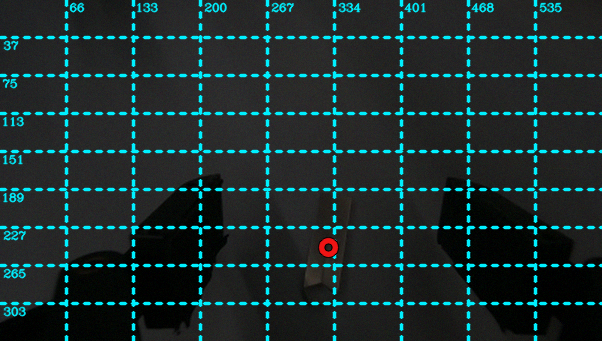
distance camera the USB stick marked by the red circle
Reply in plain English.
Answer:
That's 11 cm.
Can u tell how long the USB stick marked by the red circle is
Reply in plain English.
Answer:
Probably 4 cm.
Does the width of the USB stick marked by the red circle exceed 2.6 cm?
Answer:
no
